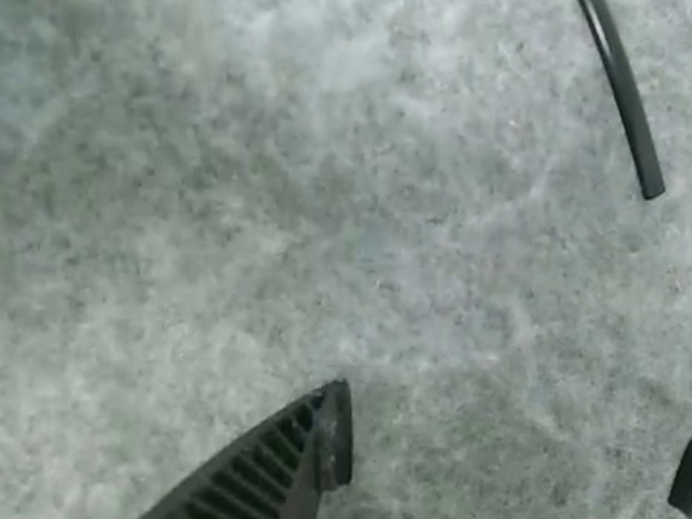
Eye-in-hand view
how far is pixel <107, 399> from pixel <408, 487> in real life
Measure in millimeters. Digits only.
62
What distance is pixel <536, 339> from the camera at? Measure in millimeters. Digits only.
150
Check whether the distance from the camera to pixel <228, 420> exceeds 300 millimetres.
No
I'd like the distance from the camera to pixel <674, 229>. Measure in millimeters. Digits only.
162
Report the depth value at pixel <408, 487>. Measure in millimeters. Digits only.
139
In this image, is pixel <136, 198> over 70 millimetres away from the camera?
Yes
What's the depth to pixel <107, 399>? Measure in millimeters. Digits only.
130
